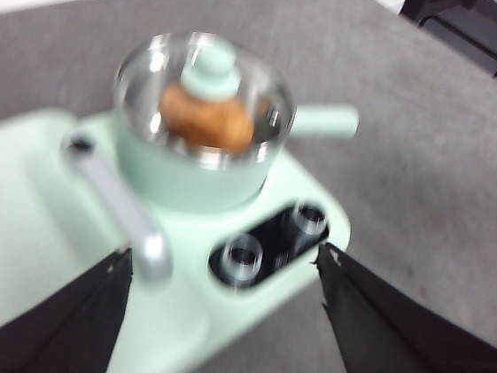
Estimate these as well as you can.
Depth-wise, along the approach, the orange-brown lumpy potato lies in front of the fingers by 23.5 centimeters.
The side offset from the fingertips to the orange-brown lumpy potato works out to 1.9 centimeters left.
